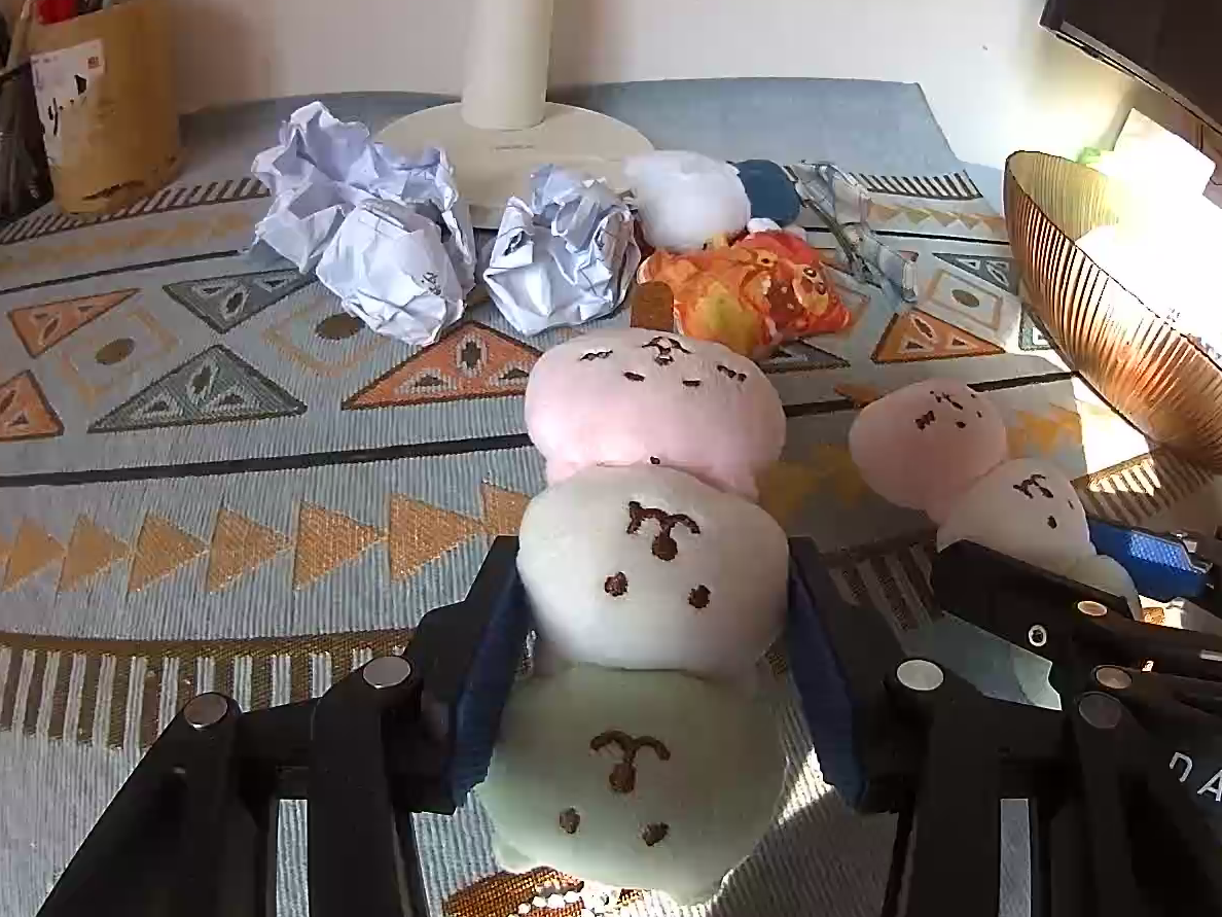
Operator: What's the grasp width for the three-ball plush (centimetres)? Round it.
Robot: 5
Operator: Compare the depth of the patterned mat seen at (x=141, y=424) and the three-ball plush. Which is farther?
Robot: patterned mat
